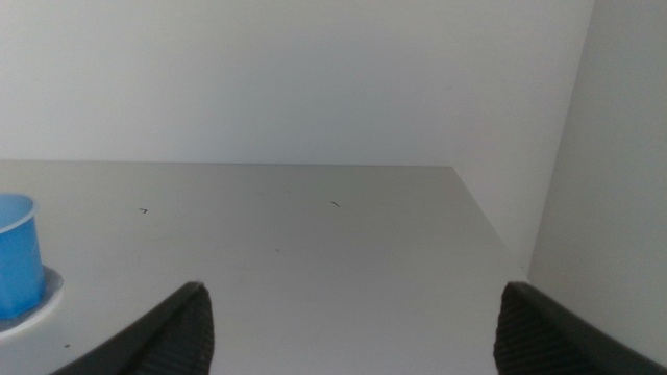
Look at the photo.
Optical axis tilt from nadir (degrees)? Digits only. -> 65
